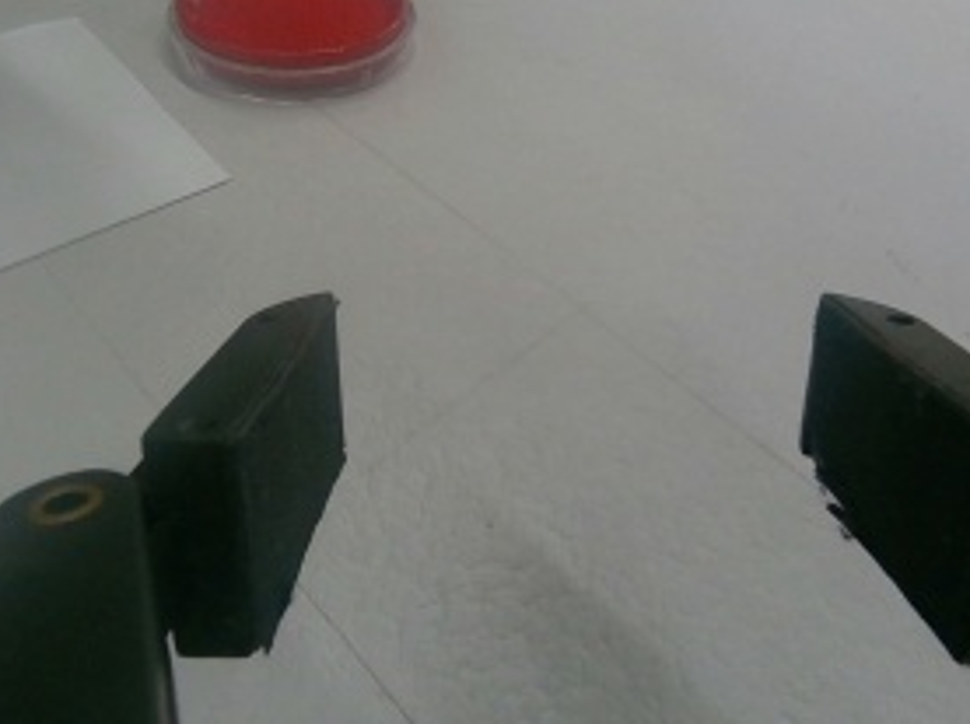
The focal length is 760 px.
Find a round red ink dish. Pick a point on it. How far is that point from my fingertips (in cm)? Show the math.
Where the fingertips would meet: pixel (566, 347), depth ~ 11.2 cm
Round red ink dish: pixel (292, 19), depth ~ 25.0 cm
Ahead = object depth - fingertip depth = 25.0 - 11.2 = 13.8 cm
Right of the fingertips ~ -7.9 cm
Down from the fingertips ~ -10.0 cm
Total distance = sqrt(ahead**2 + right**2 + down**2) = sqrt(13.8**2 + (-7.9)**2 + (-10.0)**2) = 18.8 cm
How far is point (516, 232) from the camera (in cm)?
21.0
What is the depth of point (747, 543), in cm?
15.4
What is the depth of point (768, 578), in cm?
14.9
